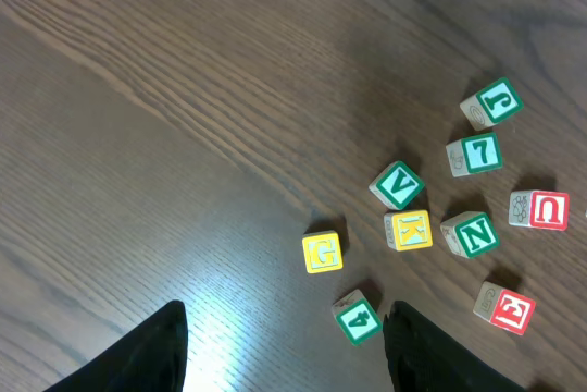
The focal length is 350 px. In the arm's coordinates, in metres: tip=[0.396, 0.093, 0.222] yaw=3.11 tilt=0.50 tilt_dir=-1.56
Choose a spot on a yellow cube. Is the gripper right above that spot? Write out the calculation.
Yellow cube: pixel (322, 256)
Spot straight below the gripper: (287, 244)
Gap right in the picture ≈ 0.030 m
Gap up in the picture ≈ -0.006 m
Picture right, in the arm's axes = (cos(yaw), sin(yaw)) = (cos(3.11), sin(3.11)) = (-1.000, 0.032)
Picture up, in the arm's axes = (-sin(yaw), cos(yaw)) = (-0.032, -1.000)
Move = gap right × picture right + gap up × picture up = 0.030 × (-1.000, 0.032) + (-0.006) × (-0.032, -1.000) = (-0.030, 0.007) m
New position = tip + move = (0.396, 0.093) + (-0.030, 0.007) = (0.366, 0.100) m
Length of the move = √((-0.030)² + 0.007²) = 0.031 m
Lined up (within 0.02 m)? 0.031 ≥ 0.02, so no
